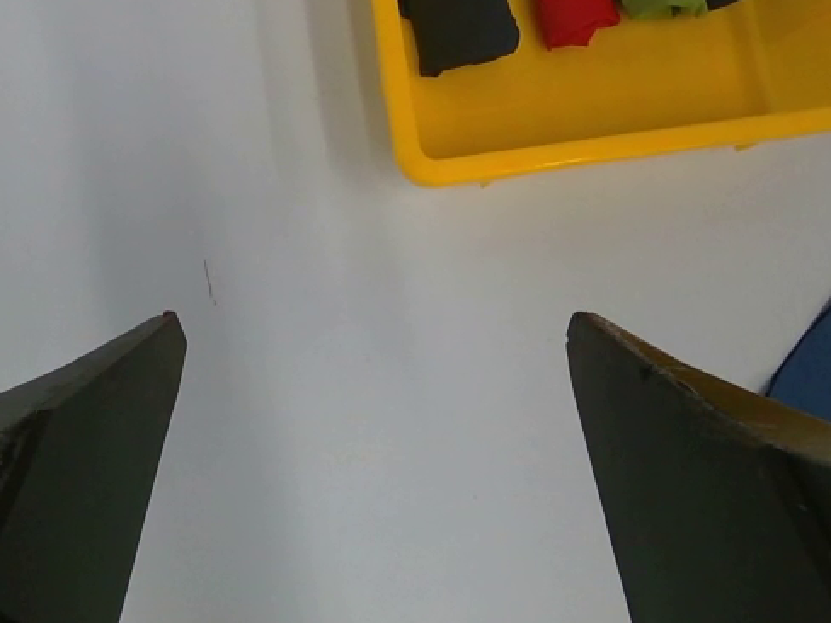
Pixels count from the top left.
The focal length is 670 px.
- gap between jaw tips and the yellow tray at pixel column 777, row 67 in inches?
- I estimate 13.5 inches.
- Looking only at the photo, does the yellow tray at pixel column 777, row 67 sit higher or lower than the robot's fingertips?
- The yellow tray at pixel column 777, row 67 is higher in the photo.
